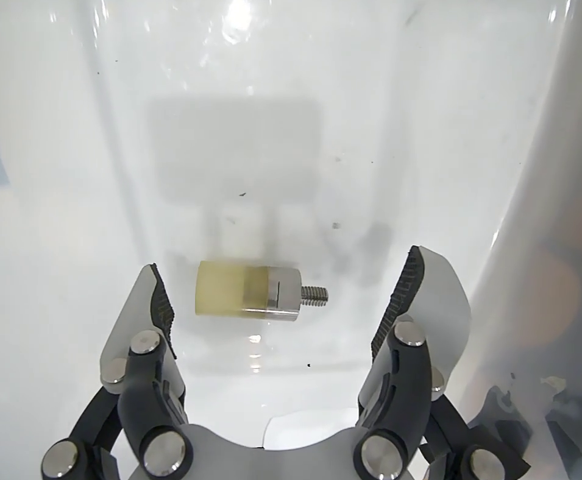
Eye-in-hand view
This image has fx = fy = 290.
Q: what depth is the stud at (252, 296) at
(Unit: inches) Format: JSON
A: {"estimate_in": 4.7}
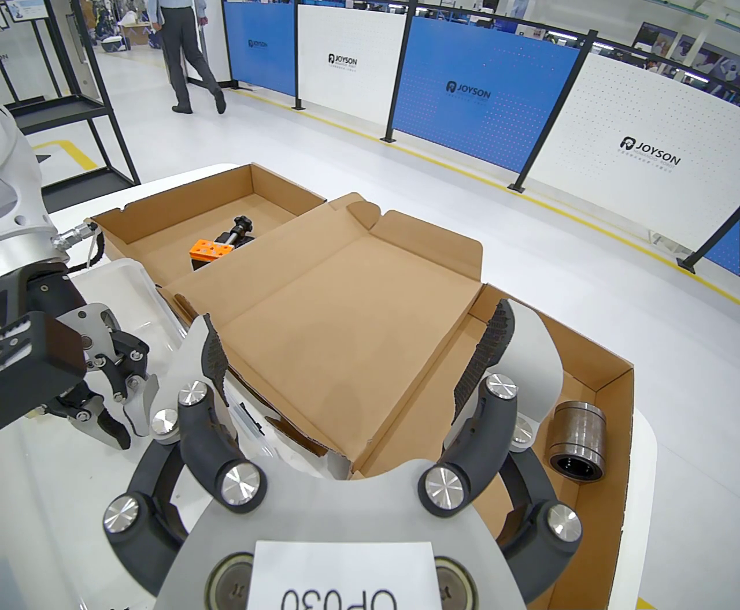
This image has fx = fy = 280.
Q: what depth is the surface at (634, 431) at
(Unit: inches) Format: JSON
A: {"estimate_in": 12.7}
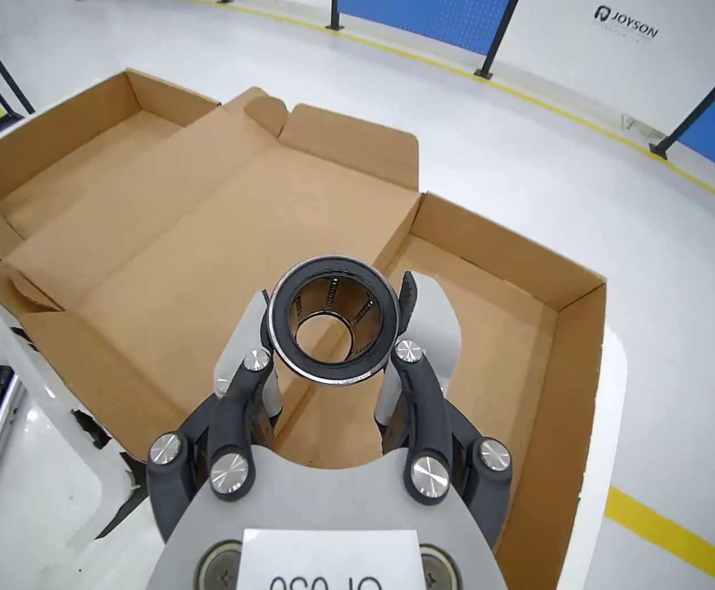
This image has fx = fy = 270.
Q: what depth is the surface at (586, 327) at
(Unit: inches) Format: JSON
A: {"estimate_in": 11.0}
